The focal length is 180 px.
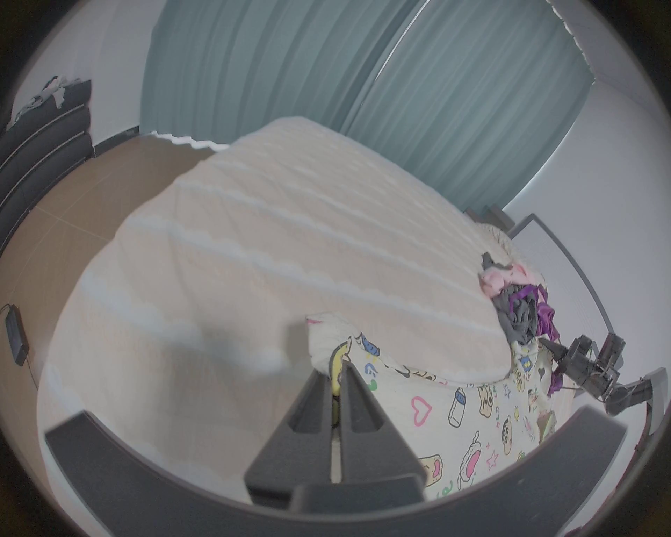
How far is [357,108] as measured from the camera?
2.964 ft

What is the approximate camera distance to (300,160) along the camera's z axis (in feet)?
1.066

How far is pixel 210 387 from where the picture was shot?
7.8 centimetres

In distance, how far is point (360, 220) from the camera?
0.266 metres

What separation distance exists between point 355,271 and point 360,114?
4.055ft

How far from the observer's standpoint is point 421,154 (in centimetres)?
113.2

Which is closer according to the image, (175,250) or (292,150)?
(175,250)

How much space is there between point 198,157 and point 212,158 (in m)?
1.157

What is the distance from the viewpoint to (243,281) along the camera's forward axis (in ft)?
0.421

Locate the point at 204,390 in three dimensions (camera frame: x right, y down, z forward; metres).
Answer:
(-0.073, 0.068, 0.075)

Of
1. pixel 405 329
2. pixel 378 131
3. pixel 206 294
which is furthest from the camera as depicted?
pixel 378 131

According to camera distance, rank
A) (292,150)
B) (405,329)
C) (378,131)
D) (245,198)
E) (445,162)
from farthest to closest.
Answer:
1. (445,162)
2. (378,131)
3. (292,150)
4. (245,198)
5. (405,329)

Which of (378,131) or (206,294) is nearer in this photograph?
(206,294)

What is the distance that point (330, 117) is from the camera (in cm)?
97.3

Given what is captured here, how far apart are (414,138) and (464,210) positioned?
3.112 feet

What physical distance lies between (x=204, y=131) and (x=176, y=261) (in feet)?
5.084

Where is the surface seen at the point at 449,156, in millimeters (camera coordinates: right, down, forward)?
(886, -866, 1123)

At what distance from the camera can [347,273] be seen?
18.2cm

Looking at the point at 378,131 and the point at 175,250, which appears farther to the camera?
the point at 378,131

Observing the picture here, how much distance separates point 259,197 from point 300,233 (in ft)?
0.237

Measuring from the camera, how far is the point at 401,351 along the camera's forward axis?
15.0 cm

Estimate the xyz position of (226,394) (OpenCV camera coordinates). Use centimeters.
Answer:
(-6.1, 7.0, 7.9)

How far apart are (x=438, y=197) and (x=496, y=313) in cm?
75.1
